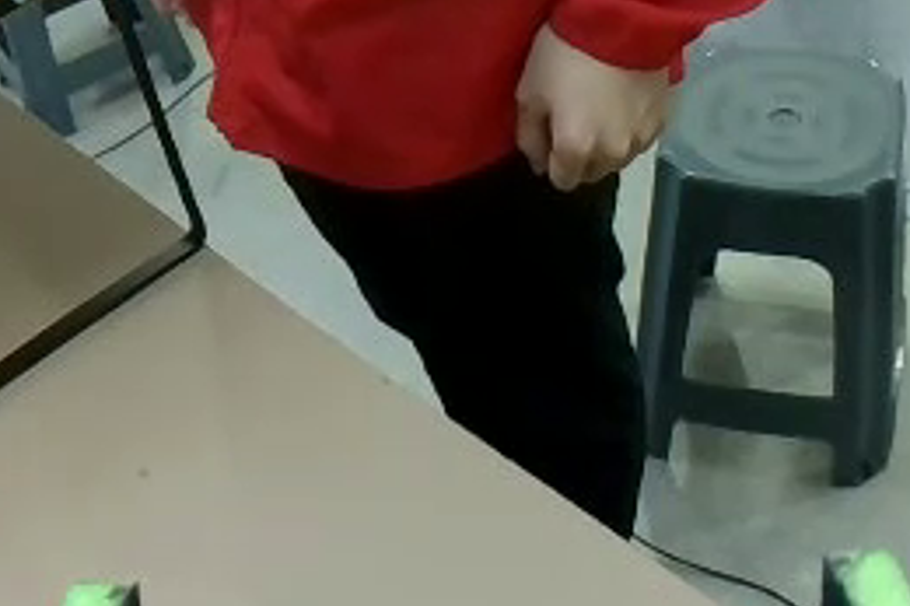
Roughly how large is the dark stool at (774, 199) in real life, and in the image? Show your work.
True size ≈ 43.1 cm
Opposite edges: (768, 434), (779, 55)
Size in the image = √((779 - 768)² + (434 - 55)²) = 379 px
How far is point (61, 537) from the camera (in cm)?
45.6
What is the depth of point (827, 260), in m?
1.28
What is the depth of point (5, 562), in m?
0.45
